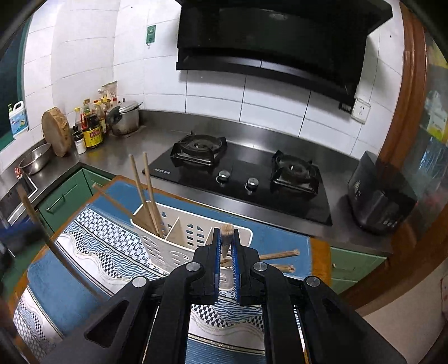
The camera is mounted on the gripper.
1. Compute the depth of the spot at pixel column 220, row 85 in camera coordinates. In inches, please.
Looks like 30.9 inches.
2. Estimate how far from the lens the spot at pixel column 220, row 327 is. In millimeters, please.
249 millimeters from the camera.
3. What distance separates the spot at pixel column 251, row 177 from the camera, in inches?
Roughly 26.7 inches.
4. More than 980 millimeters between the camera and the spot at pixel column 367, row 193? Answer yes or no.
No
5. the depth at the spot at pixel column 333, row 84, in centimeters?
55.7 centimeters.
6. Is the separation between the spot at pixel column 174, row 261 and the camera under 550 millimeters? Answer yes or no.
Yes
